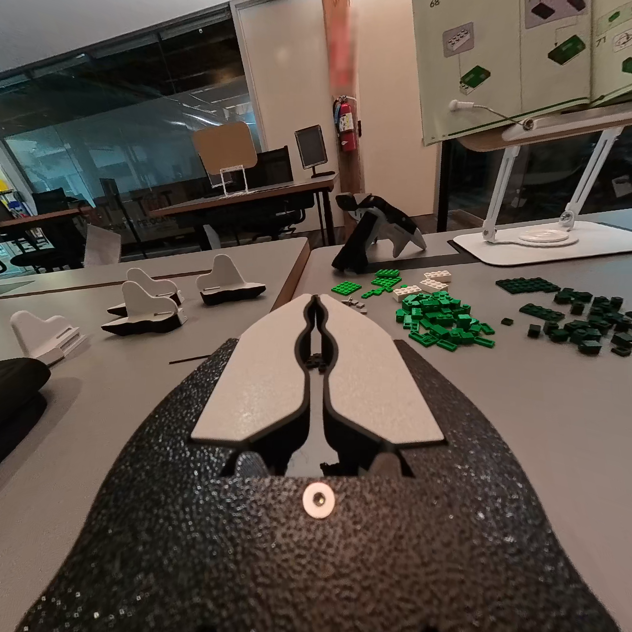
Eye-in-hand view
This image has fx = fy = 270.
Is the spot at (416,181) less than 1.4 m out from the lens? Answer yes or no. No
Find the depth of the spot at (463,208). 3.56 m
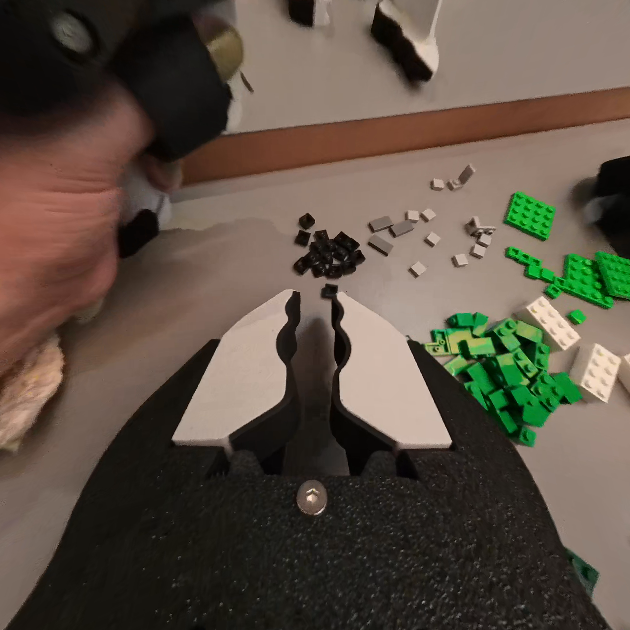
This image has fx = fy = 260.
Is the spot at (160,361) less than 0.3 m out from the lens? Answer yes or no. Yes
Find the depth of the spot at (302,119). 0.17 m
